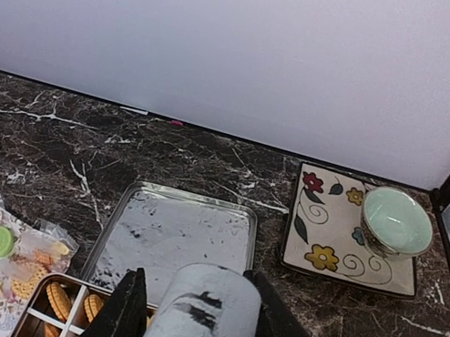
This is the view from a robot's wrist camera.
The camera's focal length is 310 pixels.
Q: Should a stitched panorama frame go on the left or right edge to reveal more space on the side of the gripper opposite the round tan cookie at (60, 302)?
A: right
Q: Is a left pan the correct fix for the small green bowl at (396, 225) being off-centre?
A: no
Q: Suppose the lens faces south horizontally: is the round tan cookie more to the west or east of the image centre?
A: east
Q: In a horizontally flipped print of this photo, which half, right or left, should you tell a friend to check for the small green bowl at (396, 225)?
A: left
